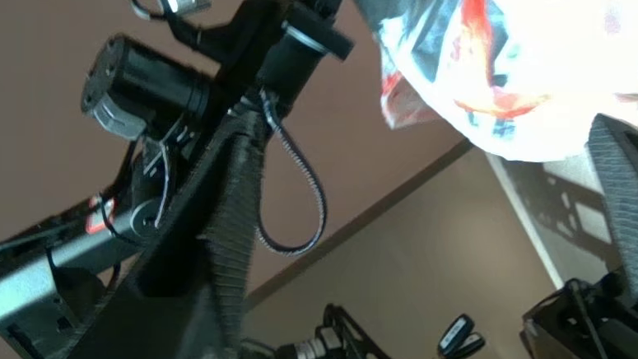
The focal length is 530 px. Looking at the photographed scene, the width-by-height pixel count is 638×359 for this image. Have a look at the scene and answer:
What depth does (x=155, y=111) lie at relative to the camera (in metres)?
0.381

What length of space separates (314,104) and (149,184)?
0.622 m

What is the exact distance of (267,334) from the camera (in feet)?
3.316

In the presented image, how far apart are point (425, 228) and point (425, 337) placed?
233mm

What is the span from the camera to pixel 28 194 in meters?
0.894

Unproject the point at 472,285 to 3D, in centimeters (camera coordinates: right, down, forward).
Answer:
(32.9, 22.6, 111.6)

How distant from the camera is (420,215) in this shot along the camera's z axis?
41.70 inches

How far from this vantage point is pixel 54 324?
1.429ft

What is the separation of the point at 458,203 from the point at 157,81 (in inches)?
32.08

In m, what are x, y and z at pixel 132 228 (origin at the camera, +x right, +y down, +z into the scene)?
(-0.136, 0.036, 0.416)

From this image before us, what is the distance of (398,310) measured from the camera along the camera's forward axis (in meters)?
1.079

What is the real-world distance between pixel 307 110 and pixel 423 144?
0.252m

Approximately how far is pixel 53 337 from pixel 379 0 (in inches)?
13.98

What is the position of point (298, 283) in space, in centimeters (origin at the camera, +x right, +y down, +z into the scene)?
(-3.4, 19.3, 101.2)

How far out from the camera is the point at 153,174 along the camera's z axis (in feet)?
1.352

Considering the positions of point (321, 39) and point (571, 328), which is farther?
point (571, 328)

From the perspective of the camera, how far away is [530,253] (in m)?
1.146

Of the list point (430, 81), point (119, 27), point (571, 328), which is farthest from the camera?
point (119, 27)

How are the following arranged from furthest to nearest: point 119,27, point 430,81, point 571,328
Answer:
point 119,27, point 571,328, point 430,81

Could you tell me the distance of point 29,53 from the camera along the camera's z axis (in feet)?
2.894

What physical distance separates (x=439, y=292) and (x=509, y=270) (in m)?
0.174

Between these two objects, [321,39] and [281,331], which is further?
[281,331]

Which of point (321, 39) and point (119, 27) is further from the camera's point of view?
point (119, 27)
